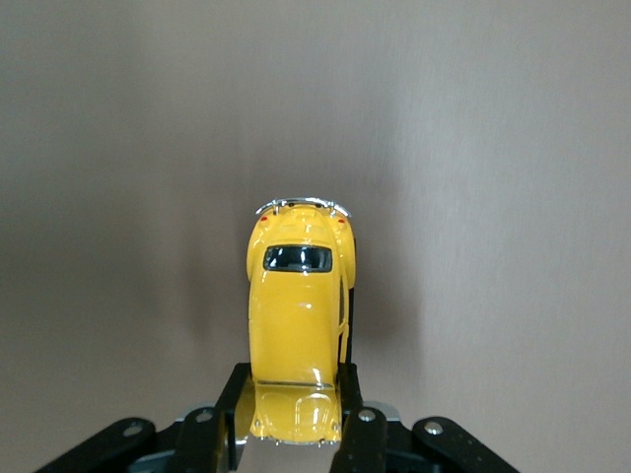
Find the yellow beetle car. Give the pixel, then the depth in inches. Answer 'null' if you can't see it. -> <297, 325>, 5.4 inches
